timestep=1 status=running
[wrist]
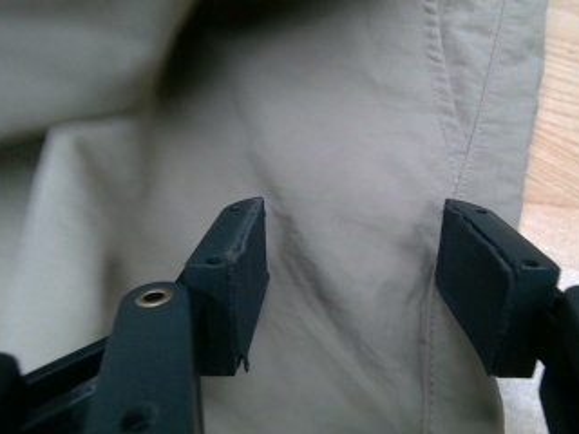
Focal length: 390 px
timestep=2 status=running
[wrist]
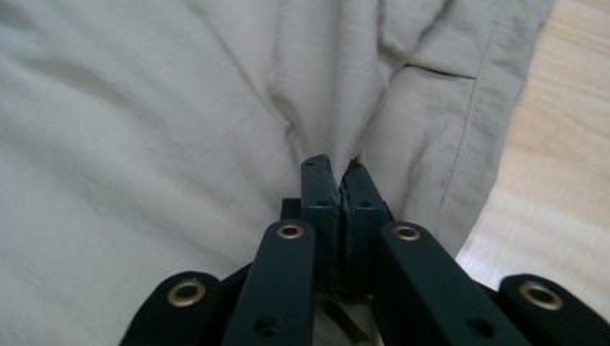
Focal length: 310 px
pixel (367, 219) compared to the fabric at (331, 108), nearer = pixel (367, 219)
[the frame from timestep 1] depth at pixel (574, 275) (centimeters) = 10.5
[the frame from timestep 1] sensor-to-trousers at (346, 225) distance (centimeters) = 10.1
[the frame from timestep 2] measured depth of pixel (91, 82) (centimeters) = 12.4
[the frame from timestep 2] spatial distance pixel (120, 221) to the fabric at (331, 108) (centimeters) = 7.9
